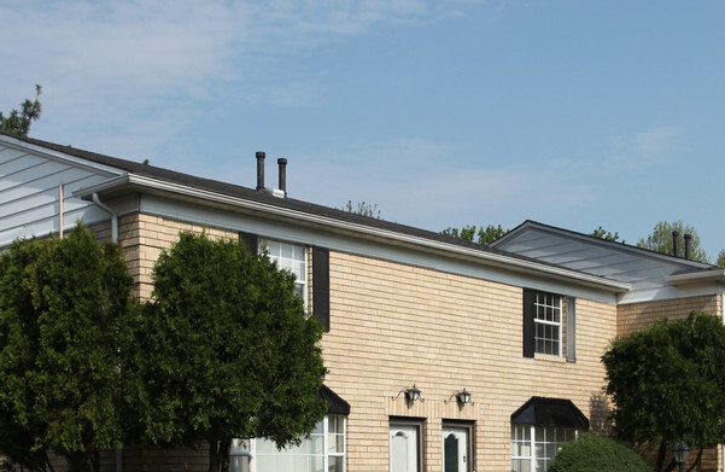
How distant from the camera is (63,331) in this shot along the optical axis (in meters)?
15.8

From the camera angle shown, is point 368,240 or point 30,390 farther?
point 368,240

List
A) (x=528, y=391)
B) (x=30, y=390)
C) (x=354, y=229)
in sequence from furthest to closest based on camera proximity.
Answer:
(x=528, y=391)
(x=354, y=229)
(x=30, y=390)

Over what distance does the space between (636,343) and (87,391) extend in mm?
11825

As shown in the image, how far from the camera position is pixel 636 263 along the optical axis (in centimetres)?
2637

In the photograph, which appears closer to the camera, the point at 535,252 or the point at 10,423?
the point at 10,423

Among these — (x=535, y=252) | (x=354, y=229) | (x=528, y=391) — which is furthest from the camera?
(x=535, y=252)

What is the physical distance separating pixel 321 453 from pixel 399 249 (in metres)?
3.99

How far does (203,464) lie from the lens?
58.4 ft

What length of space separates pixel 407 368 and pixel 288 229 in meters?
3.51

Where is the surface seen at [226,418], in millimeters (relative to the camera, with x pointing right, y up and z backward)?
(-1808, -2425, -15873)

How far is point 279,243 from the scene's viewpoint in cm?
1910

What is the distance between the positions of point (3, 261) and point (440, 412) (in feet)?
27.2

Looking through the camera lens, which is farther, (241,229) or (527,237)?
(527,237)

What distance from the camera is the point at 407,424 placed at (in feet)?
68.4

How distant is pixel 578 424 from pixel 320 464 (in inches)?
276

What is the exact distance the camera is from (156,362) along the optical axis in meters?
15.8

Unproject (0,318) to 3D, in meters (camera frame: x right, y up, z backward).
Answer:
(-4.86, -1.12, -16.38)

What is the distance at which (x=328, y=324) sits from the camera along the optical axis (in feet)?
63.8

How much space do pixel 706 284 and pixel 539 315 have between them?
12.8 feet

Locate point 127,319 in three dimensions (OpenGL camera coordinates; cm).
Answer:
(-315, -113, -1621)

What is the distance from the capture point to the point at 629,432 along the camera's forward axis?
23479mm

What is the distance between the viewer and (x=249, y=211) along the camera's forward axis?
18441 mm
